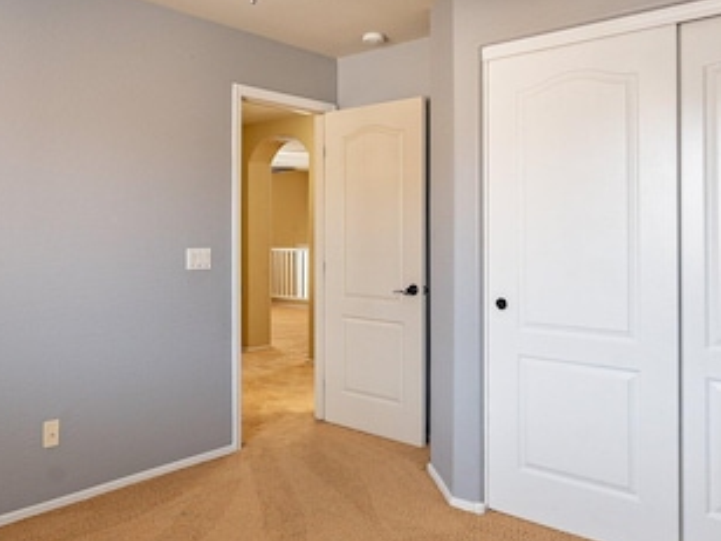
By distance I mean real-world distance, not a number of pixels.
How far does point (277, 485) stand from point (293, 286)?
734cm

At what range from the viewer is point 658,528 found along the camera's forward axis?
8.82ft

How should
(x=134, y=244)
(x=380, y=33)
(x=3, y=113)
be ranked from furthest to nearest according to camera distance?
1. (x=380, y=33)
2. (x=134, y=244)
3. (x=3, y=113)

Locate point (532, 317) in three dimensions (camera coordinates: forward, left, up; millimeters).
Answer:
(2926, -746, -195)

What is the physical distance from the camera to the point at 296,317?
926cm

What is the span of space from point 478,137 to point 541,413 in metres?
1.27

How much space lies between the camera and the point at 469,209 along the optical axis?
3.04 m

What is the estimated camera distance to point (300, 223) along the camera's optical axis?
11185mm

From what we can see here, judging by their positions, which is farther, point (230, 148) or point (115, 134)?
point (230, 148)

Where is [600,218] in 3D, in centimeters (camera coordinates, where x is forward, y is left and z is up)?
(272, -98, 23)

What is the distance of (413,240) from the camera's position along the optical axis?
389cm

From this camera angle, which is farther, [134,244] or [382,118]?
[382,118]

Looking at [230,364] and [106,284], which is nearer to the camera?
[106,284]

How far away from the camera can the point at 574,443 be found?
2861 mm

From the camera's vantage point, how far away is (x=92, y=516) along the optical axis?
9.37 ft

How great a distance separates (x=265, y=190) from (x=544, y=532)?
15.6ft

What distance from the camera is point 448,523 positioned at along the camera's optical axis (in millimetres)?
2945

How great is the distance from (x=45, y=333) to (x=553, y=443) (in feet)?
7.67

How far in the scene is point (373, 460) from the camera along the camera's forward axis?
3.70 m

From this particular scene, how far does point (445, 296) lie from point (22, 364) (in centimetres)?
202

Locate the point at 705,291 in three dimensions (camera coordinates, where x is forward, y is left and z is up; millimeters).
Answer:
(2544, -1288, -66)

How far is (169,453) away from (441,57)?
253 centimetres

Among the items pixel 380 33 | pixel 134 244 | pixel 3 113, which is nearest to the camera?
pixel 3 113
